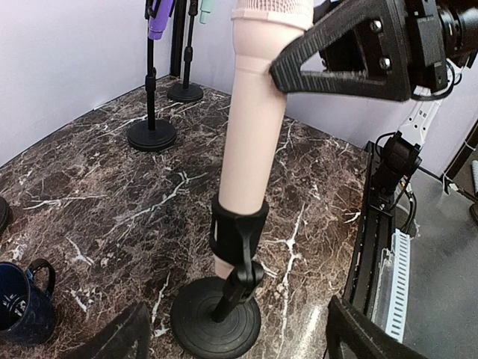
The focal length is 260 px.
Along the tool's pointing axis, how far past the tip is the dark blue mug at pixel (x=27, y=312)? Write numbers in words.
Two inches

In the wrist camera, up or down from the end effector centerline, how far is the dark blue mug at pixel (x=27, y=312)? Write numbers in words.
Down by four inches

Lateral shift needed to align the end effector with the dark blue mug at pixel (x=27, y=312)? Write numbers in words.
Left by eight inches

